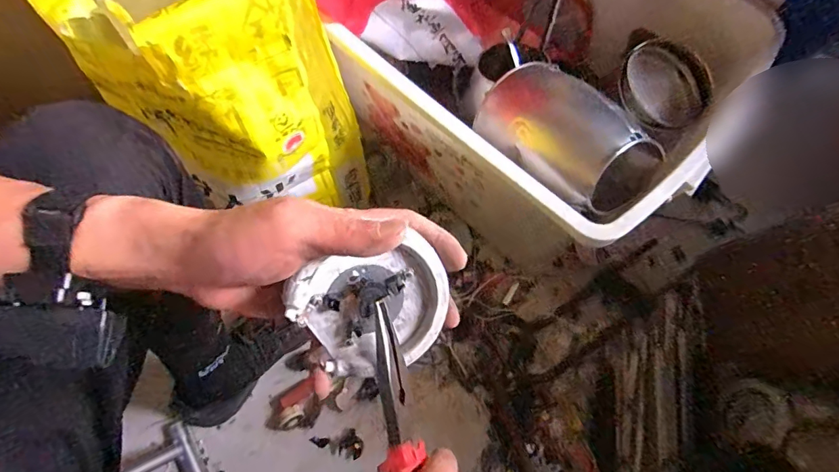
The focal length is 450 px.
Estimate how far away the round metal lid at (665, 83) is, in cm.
54.5
